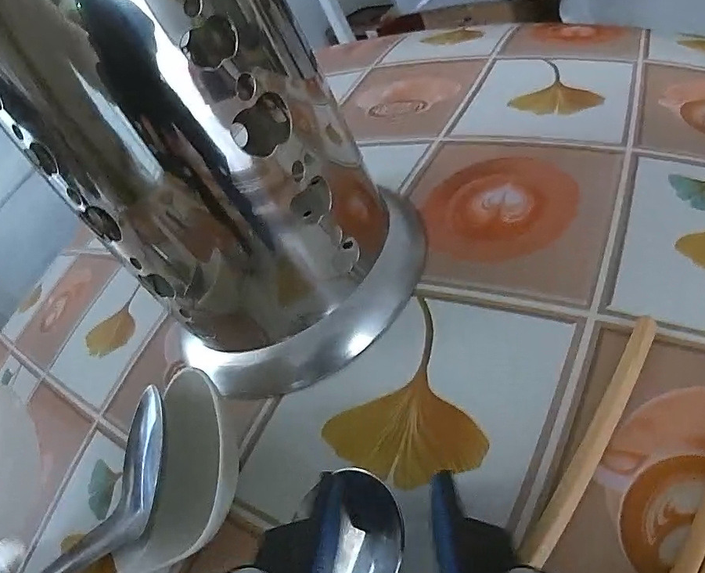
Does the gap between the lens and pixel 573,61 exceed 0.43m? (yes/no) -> No.
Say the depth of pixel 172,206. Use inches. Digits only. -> 5.0
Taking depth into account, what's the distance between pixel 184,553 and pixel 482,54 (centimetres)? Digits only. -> 32.6
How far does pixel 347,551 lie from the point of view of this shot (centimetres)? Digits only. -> 10.5
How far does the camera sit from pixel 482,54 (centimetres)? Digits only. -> 29.5
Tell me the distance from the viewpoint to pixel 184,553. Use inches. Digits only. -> 4.8
